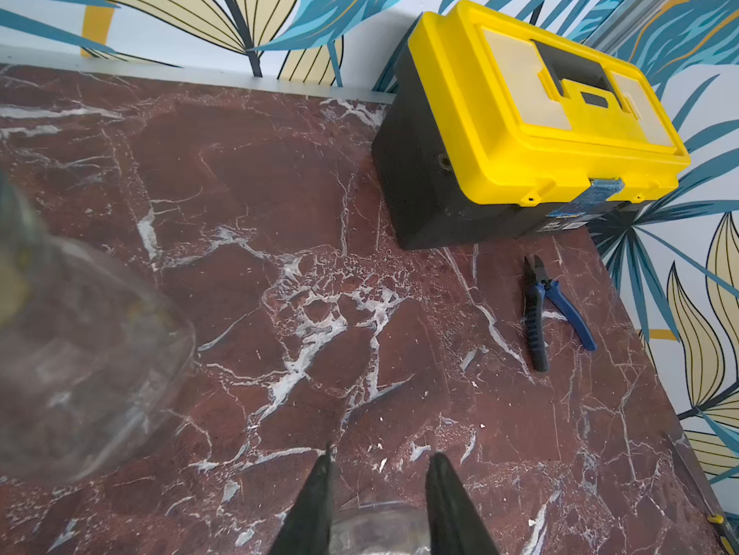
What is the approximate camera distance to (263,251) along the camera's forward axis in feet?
1.081

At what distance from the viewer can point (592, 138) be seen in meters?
0.301

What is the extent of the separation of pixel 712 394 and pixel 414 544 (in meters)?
0.700

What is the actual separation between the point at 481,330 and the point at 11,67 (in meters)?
0.508

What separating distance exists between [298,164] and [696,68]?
58.2 cm

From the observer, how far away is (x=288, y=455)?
279 mm

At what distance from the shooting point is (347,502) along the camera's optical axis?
0.284 metres

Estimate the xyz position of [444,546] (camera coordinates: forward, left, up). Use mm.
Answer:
(65, -15, -49)

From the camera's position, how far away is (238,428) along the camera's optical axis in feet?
0.890

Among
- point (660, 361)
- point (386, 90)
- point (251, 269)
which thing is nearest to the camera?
point (251, 269)

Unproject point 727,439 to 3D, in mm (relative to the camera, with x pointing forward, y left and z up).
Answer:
(500, -553, -233)

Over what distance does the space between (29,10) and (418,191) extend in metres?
0.369

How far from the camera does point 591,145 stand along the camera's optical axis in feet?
0.986

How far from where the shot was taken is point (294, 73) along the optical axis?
0.438m

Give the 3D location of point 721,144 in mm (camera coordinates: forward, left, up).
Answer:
(457, -498, 176)

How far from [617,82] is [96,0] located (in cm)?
54.2

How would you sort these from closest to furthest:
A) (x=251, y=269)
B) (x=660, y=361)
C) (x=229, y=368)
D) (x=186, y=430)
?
(x=186, y=430), (x=229, y=368), (x=251, y=269), (x=660, y=361)

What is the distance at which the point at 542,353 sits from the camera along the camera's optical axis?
0.415 m

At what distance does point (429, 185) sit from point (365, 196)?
0.346ft

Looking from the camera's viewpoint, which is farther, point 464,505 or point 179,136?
point 179,136

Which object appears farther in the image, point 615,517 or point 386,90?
point 386,90

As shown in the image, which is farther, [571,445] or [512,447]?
[571,445]

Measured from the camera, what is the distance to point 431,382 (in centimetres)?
35.6
